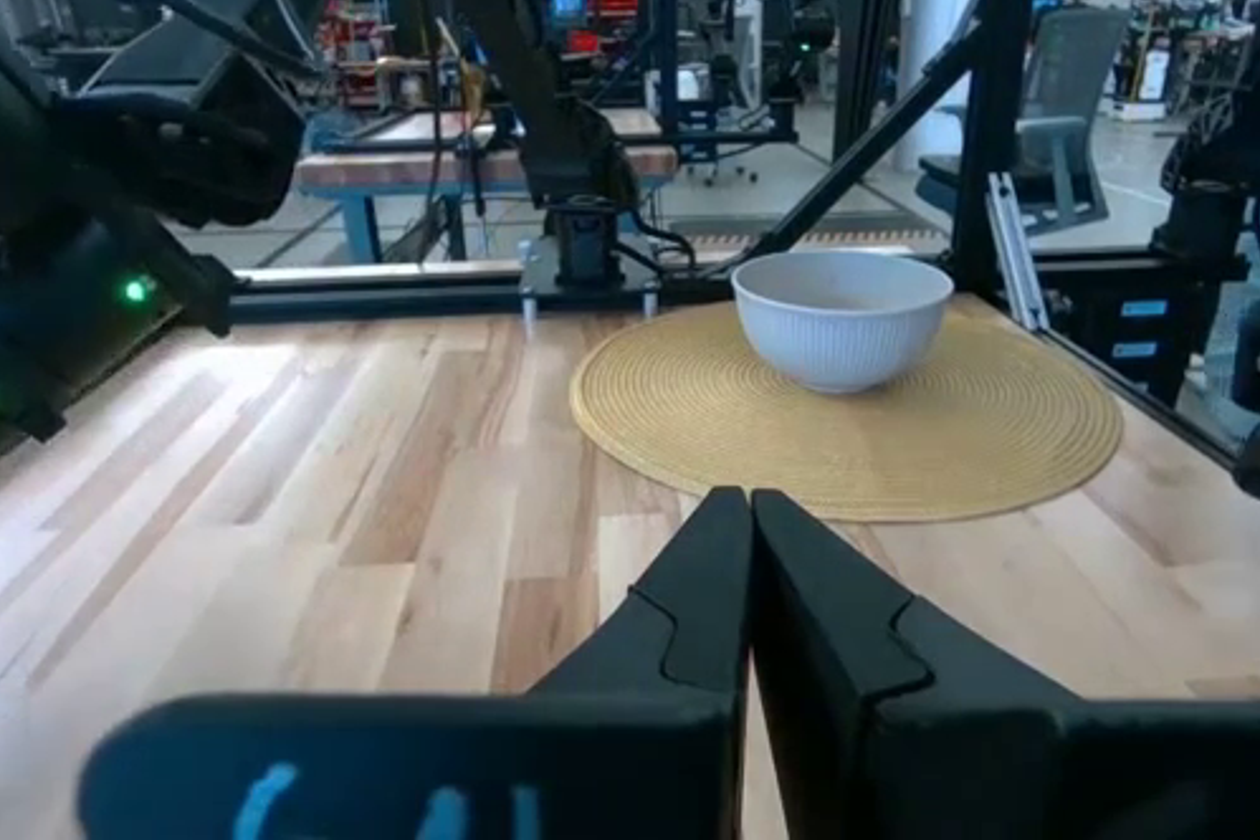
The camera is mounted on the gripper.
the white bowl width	129 millimeters
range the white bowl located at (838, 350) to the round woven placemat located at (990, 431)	110 millimeters
